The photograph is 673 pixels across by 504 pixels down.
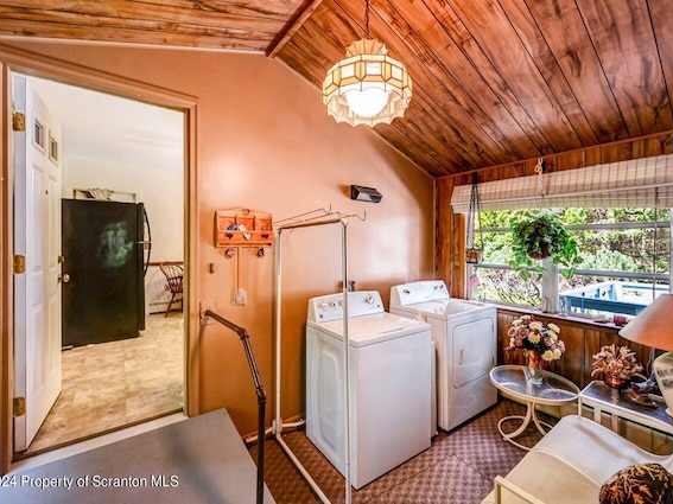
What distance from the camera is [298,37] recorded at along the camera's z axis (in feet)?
7.08

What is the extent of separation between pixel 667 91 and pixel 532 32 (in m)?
0.89

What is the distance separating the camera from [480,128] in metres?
2.45

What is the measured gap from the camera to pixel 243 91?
7.43 ft

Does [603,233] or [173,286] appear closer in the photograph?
[603,233]

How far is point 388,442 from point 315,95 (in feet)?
8.63

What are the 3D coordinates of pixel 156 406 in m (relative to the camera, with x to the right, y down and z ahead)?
(-1.39, 1.20, 2.51)

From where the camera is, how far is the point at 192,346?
209 cm

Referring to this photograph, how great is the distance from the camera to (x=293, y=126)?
2.48 metres

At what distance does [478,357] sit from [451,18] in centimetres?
239

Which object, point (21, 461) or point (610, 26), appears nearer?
point (610, 26)

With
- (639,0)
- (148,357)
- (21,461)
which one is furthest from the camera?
(148,357)

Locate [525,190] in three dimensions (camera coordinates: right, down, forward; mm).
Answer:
(1648, -537, 2637)

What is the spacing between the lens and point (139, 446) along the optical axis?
185cm

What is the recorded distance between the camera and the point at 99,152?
465 centimetres

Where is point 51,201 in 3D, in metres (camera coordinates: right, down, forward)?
(-2.11, -0.38, 2.45)

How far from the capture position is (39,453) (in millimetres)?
1858

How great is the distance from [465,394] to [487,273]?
126cm

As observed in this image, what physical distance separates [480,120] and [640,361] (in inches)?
82.0

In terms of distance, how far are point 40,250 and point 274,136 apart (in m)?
1.74

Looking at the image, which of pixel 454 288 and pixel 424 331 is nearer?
pixel 424 331

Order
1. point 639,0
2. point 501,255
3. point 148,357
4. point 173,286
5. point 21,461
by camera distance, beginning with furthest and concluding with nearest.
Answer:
point 173,286 → point 148,357 → point 501,255 → point 21,461 → point 639,0

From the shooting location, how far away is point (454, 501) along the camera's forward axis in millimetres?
1752
